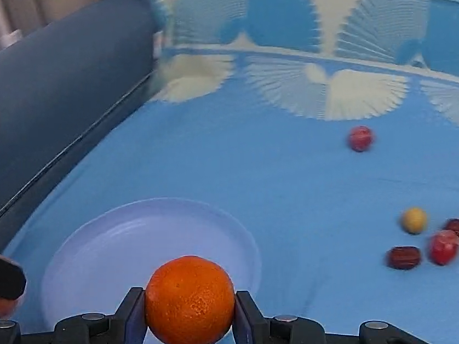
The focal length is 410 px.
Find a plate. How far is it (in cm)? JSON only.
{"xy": [116, 252], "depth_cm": 40.3}
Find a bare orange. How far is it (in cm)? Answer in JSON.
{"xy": [189, 294], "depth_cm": 12.5}
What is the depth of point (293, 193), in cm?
44.7
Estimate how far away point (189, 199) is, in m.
0.465
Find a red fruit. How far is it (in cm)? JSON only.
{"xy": [445, 245], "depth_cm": 32.7}
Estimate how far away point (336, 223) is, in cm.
40.0
